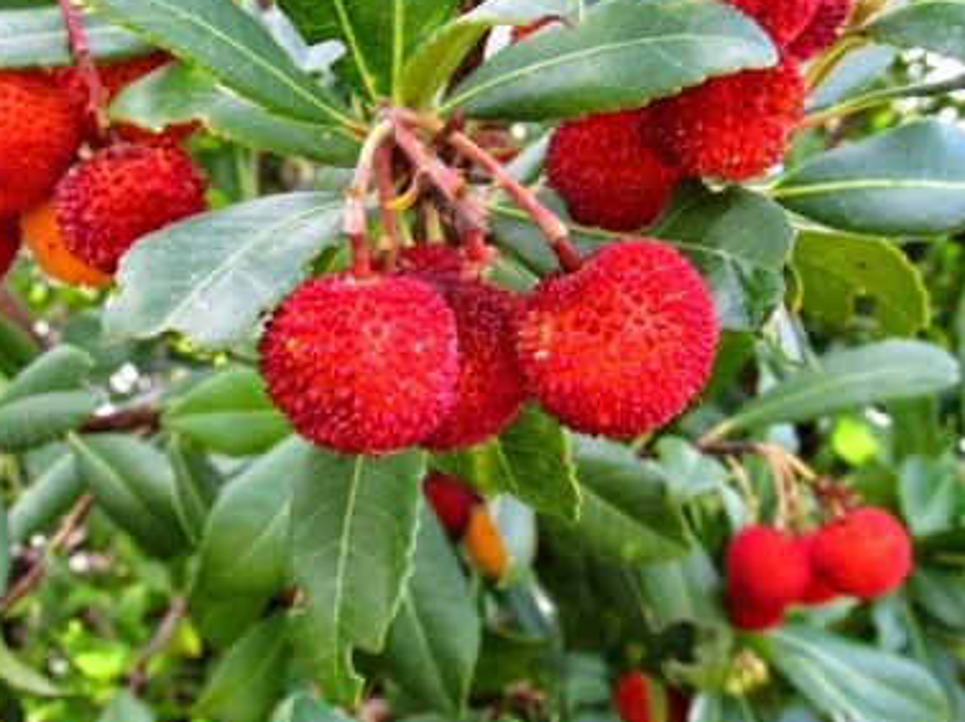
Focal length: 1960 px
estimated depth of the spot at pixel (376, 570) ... 23.6 centimeters.
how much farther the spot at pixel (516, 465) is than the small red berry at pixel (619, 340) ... 3.2 centimeters.
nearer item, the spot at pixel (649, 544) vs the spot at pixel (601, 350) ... The spot at pixel (601, 350).
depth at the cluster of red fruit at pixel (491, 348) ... 21.0 centimeters.
